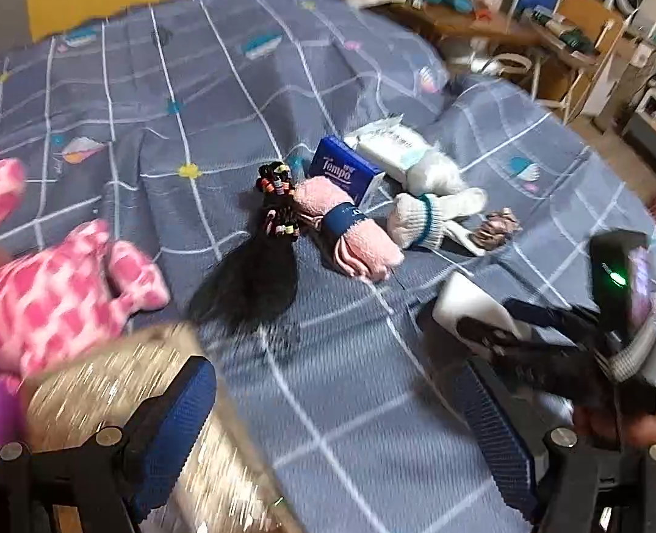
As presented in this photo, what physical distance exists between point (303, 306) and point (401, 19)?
91.9 cm

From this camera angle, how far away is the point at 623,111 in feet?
6.285

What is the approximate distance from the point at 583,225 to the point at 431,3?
0.837m

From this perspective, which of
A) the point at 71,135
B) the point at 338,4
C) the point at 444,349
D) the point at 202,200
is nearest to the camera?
the point at 444,349

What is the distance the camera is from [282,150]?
1.392 feet

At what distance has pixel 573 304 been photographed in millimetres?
367

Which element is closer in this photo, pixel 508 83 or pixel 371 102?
pixel 371 102

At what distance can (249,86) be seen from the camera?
1.584ft

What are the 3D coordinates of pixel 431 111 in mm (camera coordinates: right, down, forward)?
(160, -241, 534)

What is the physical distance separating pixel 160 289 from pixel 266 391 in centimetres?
11.5

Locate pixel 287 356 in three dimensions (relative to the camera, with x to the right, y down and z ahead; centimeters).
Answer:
(-3.1, 6.9, 28.2)

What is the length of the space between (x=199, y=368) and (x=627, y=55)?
2.370m

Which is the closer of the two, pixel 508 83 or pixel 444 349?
pixel 444 349

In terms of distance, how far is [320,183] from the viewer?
0.363 m

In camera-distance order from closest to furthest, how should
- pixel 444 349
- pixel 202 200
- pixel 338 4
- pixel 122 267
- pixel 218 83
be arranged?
pixel 122 267
pixel 444 349
pixel 202 200
pixel 218 83
pixel 338 4

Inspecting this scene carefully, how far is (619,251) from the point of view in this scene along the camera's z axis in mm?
171

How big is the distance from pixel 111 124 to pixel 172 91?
11.6cm

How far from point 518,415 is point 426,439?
0.208 metres

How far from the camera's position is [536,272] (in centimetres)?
38.5

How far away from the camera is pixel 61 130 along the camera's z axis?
41.4cm

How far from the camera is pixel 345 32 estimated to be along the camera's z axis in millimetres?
568

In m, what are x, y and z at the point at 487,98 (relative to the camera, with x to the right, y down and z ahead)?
(0.250, -0.263, 0.510)

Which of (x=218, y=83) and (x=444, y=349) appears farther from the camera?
(x=218, y=83)
